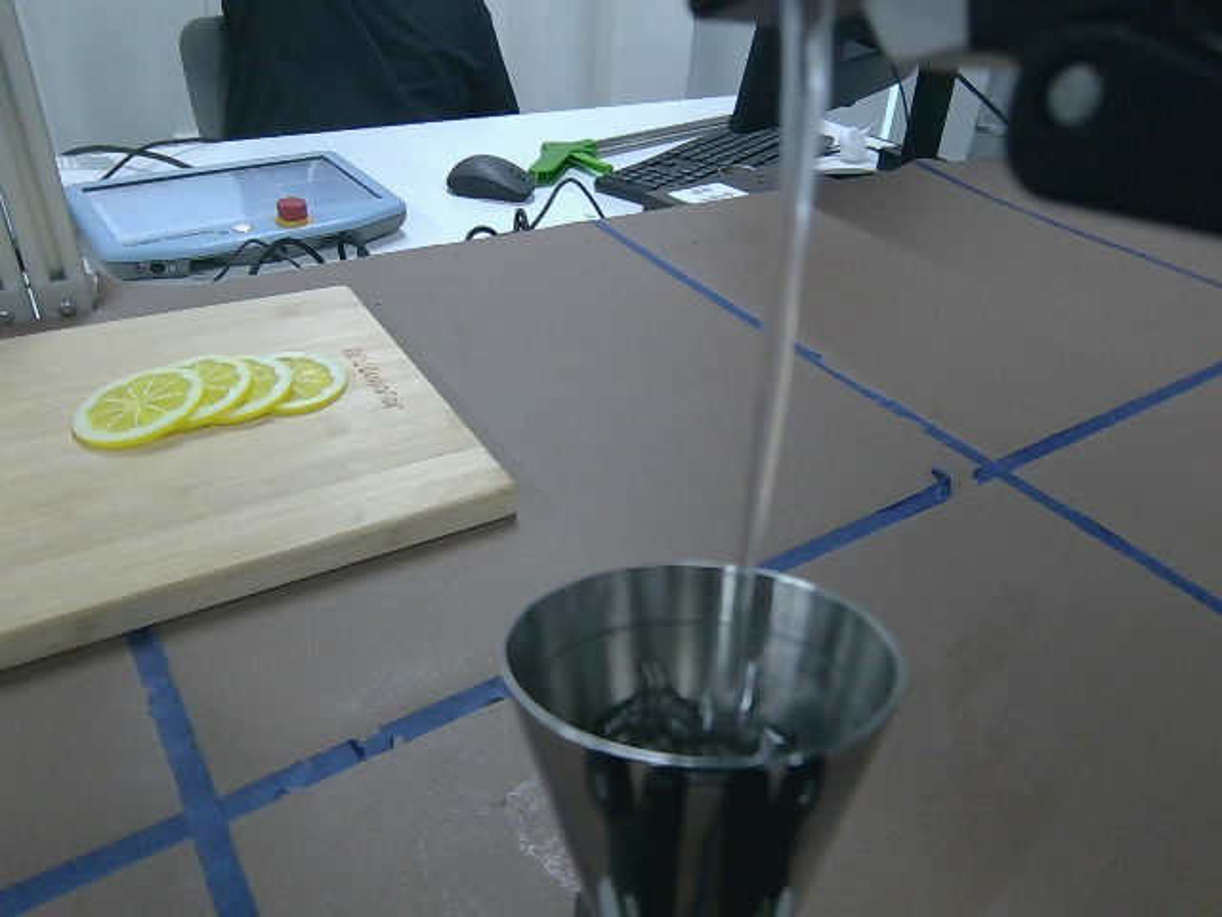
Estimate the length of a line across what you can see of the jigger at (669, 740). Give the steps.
Actual size ~ 3.9 cm
Opposite edges: (529, 740), (875, 740)
Size in pixels = 875 - 529 = 346 px
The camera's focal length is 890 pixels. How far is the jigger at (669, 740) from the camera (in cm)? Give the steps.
Distance from the camera = focal length * actual size / size in pixels = 890 * 3.9 / 346 = 10.0 cm
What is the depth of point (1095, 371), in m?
0.57
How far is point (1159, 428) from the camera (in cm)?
51.4
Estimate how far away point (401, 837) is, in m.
0.27
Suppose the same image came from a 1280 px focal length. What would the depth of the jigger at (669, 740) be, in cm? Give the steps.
Distance from the camera = focal length * actual size / size in pixels = 1280 * 3.9 / 346 = 14.4 cm
